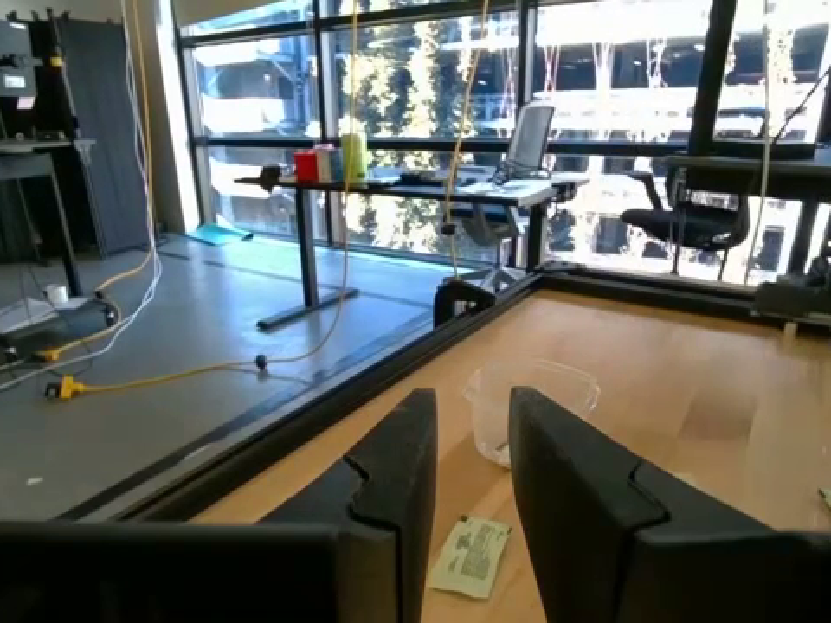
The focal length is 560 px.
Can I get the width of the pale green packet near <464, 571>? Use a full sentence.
From the image, the width of the pale green packet near <464, 571> is estimated at 3.3 cm.
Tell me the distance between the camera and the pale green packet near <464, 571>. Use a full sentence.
Relative to the camera, the pale green packet near <464, 571> sits at a depth of 31.3 cm.
